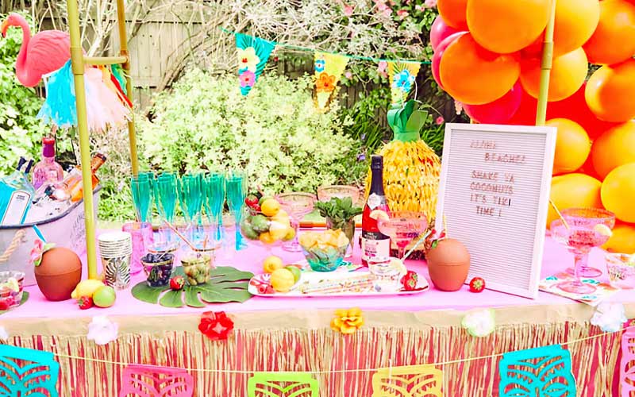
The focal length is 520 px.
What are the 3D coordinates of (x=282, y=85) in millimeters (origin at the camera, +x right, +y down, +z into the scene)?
(-280, -917, 4250)

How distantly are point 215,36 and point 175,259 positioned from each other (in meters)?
3.36

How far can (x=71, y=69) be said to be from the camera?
3.56 feet

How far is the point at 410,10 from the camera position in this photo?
4312 mm

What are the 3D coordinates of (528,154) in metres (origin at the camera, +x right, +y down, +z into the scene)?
(0.47, -0.10, 1.17)

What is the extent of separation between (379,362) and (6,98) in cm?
363

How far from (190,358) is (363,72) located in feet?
11.6

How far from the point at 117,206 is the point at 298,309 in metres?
3.17

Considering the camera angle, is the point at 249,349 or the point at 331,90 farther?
the point at 331,90

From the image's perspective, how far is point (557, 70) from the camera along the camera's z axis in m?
1.30

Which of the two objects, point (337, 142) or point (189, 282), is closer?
point (189, 282)

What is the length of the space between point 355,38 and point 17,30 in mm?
2519

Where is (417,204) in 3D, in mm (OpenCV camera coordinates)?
(259, 15, 1354)

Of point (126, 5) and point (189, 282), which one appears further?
point (126, 5)

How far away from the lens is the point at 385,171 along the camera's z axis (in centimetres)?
136

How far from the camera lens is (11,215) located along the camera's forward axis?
1.18 metres

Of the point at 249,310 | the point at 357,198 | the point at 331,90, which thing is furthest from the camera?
the point at 331,90

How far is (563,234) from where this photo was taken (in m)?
1.19

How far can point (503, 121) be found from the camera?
1479 mm

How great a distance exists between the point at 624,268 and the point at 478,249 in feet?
1.07

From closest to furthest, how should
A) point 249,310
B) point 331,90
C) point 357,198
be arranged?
point 249,310, point 357,198, point 331,90

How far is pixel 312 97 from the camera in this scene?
4316 millimetres

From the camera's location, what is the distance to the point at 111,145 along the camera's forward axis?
12.8ft
